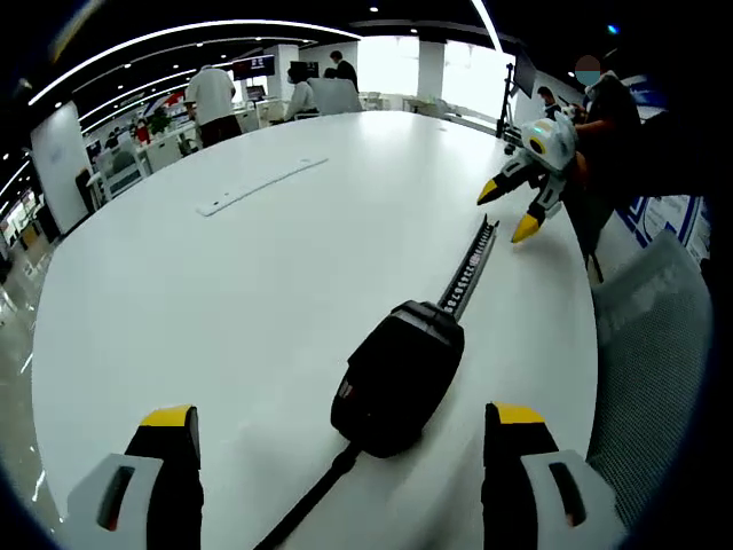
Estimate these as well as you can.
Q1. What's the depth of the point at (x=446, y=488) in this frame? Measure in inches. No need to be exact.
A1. 5 in.

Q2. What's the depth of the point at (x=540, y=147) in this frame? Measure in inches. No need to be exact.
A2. 9 in.

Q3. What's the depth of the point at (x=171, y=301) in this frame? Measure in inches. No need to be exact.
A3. 9 in.

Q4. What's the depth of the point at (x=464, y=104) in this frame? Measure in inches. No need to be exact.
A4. 139 in.

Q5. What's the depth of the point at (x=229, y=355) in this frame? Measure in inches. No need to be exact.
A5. 7 in.

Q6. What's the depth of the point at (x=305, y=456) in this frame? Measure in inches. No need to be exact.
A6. 5 in.

